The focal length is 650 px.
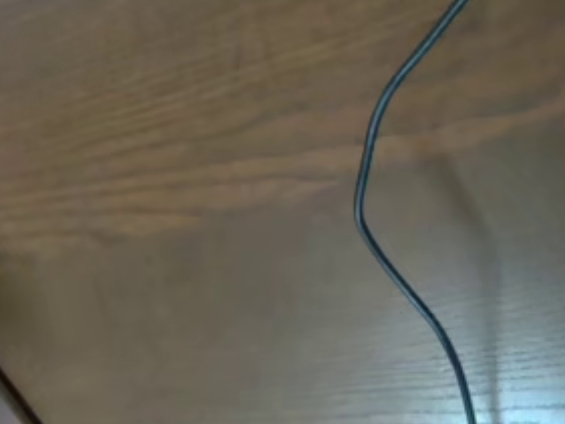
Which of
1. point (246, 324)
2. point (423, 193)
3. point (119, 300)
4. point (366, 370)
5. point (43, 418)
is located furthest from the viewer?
point (43, 418)

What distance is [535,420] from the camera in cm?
36.7

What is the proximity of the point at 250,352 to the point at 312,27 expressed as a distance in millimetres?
222

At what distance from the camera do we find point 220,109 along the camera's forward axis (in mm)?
454

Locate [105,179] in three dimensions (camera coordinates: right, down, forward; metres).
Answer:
(-0.129, -0.023, 0.505)

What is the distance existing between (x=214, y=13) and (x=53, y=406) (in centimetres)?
33.9

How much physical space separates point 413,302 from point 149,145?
8.64 inches

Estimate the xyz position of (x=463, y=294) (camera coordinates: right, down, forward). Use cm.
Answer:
(11.0, 5.0, 38.3)

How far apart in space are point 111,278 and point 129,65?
0.157 meters

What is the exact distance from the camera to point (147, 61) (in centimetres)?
47.8

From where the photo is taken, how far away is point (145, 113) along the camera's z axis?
1.582 feet

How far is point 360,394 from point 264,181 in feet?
0.508

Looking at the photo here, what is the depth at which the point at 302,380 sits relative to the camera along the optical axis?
17.30 inches

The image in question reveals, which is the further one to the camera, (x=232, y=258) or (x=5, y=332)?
(x=5, y=332)

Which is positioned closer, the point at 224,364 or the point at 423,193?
the point at 423,193

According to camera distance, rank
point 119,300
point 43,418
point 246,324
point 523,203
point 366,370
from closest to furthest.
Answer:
point 523,203 < point 366,370 < point 246,324 < point 119,300 < point 43,418

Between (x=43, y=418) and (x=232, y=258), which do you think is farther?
(x=43, y=418)

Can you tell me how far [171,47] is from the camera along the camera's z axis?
46.8 centimetres

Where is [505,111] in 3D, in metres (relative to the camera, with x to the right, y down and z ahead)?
(0.128, -0.058, 0.365)

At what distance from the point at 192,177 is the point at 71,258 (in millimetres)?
130

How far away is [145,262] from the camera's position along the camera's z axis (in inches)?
19.40

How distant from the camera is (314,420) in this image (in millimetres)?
437

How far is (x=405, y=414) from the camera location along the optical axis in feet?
1.333
